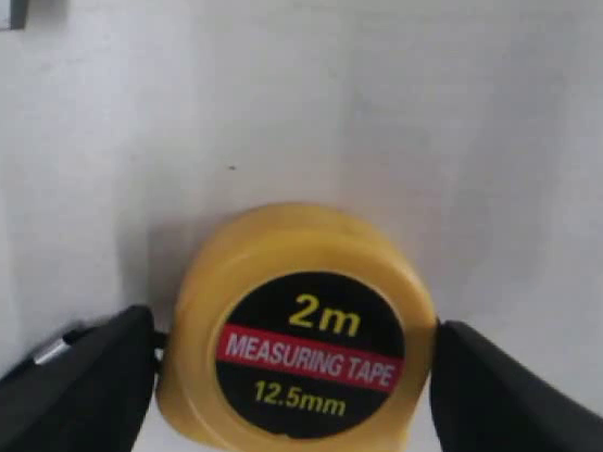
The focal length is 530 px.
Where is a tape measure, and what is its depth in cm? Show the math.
Position in the image: (298, 361)
Endpoints: (178, 304), (429, 367)
Size in the image = √((429 − 178)² + (367 − 304)²) = 259 px
Actual size ≈ 5.7 cm
Distance from the camera = focal length × actual size ÷ size in the image = 530 × 5.7 ÷ 259 = 11.7 cm
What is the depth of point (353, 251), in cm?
10.9
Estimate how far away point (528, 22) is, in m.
0.113
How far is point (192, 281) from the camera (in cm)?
11.3
